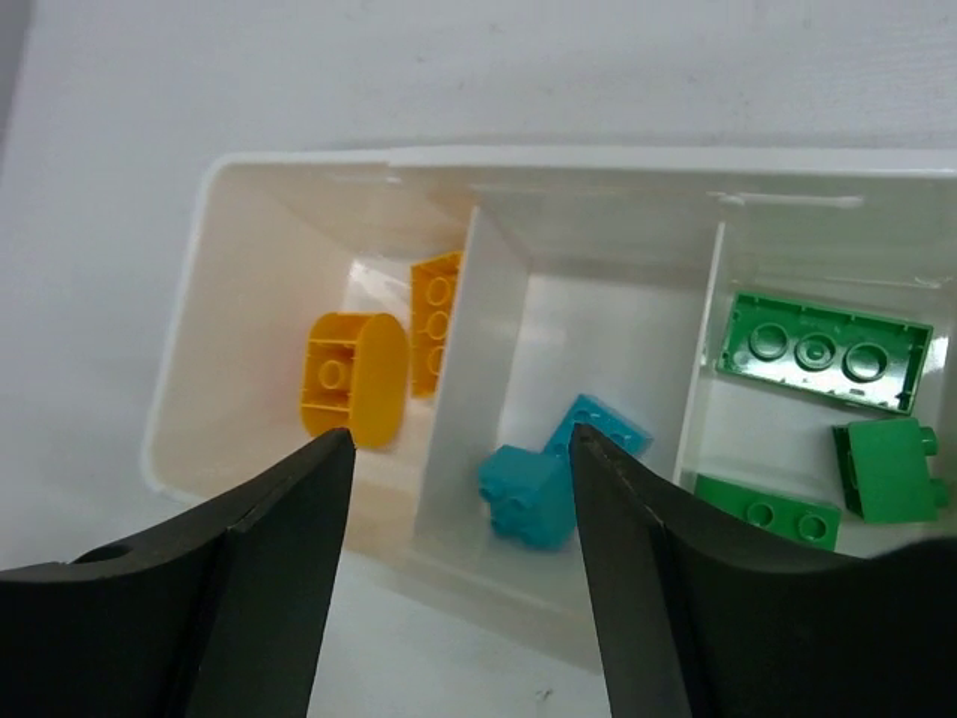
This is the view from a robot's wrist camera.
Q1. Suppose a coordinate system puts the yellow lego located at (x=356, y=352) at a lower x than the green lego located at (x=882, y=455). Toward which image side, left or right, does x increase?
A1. Right

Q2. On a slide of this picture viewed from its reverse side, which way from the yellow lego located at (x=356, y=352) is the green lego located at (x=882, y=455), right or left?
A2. Left

